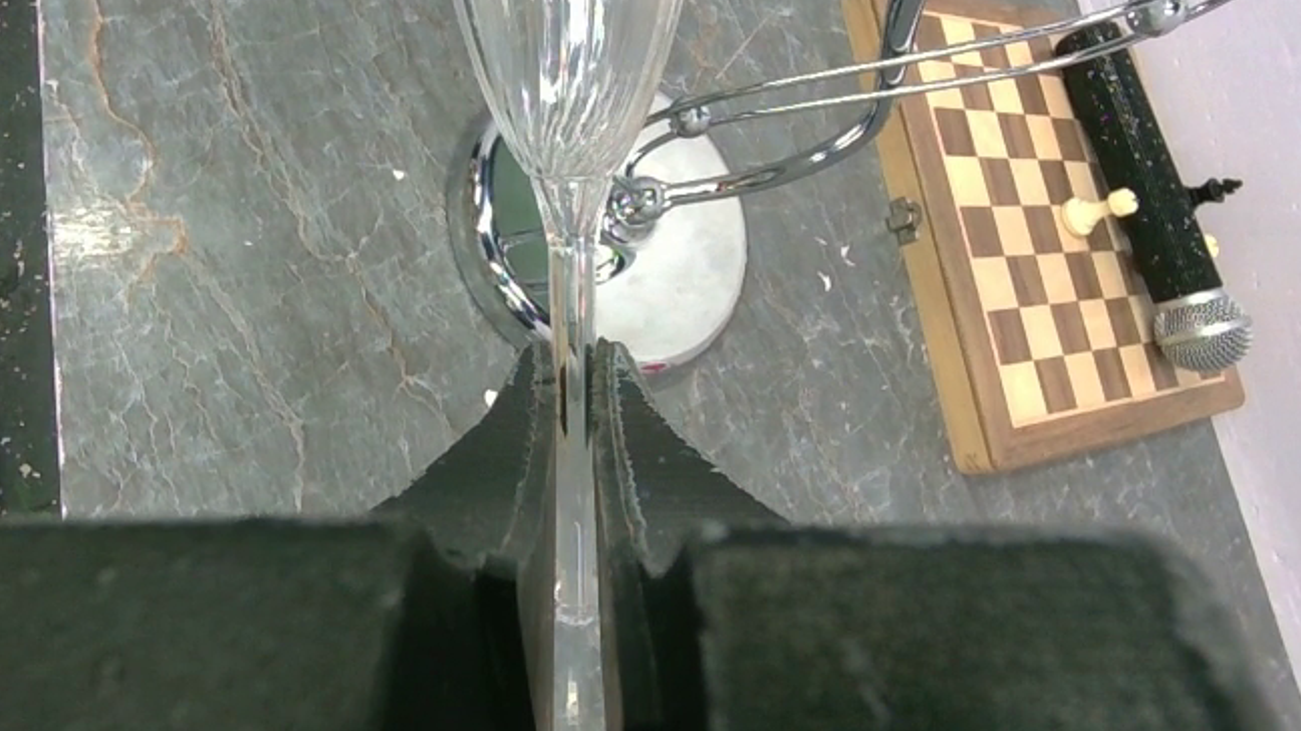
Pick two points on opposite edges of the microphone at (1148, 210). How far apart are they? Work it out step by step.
Actual span ~ 21.1 cm
Opposite edges: (1082, 63), (1220, 368)
Span in the image = sqrt((1220 - 1082)**2 + (368 - 63)**2) = 335 px
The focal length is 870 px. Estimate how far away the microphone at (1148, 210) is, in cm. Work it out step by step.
Depth = focal length * actual span / span in the image = 870 * 21.1 / 335 = 54.8 cm
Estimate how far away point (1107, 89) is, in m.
0.563
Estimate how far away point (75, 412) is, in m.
0.276
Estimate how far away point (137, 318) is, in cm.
29.2
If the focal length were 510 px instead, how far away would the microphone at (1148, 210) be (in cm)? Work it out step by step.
Depth = focal length * actual span / span in the image = 510 * 21.1 / 335 = 32.1 cm
